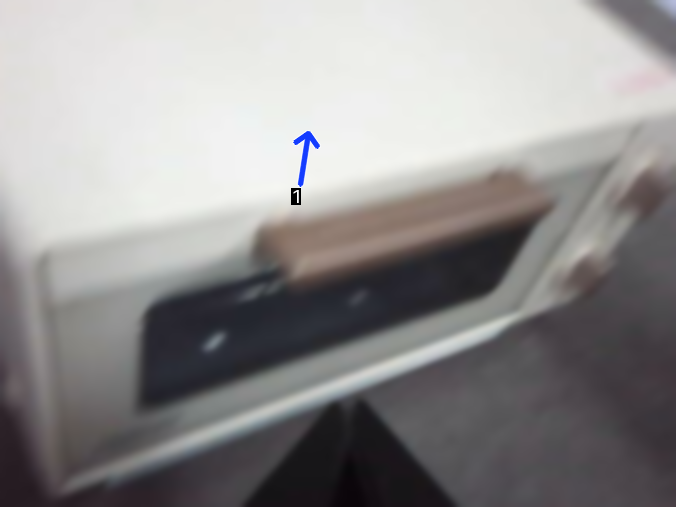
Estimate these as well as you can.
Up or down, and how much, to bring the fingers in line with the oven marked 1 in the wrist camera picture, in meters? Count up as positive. +0.013
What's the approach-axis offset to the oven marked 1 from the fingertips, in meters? 0.177
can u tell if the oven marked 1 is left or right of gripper left
